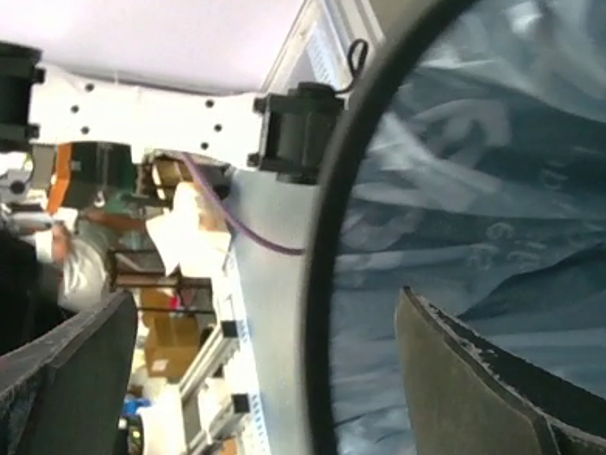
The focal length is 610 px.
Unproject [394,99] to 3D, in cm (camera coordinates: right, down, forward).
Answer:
(3.1, -4.4, 20.8)

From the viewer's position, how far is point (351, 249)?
0.228m

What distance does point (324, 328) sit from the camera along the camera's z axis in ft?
0.733

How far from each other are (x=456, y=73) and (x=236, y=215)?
82.1 cm

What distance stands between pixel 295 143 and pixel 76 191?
6.643ft

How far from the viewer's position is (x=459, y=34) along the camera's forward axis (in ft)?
0.591

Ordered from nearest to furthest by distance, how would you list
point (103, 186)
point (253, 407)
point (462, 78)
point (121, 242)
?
1. point (462, 78)
2. point (253, 407)
3. point (103, 186)
4. point (121, 242)

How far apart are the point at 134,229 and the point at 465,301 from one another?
355.0 centimetres

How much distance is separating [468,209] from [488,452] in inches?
6.18

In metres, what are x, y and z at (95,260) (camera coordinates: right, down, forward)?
(-1.067, 0.171, 3.083)

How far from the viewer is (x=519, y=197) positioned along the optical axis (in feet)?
0.778

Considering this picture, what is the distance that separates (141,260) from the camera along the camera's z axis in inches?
138.27

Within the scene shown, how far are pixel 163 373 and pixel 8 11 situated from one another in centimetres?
337.6

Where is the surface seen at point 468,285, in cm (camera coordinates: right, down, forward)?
(6.3, 2.2, 23.3)

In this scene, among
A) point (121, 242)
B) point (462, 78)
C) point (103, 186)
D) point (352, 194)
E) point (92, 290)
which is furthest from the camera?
point (121, 242)

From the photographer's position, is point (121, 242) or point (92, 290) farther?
point (121, 242)

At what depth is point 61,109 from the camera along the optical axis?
0.494 meters

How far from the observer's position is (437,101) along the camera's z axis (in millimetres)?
208

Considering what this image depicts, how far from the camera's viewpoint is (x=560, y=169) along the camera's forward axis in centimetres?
23.3

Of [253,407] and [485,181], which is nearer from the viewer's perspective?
[485,181]

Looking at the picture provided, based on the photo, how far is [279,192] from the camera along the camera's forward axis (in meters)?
0.854

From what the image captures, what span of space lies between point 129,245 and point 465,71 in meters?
3.543

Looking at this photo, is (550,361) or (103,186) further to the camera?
(103,186)
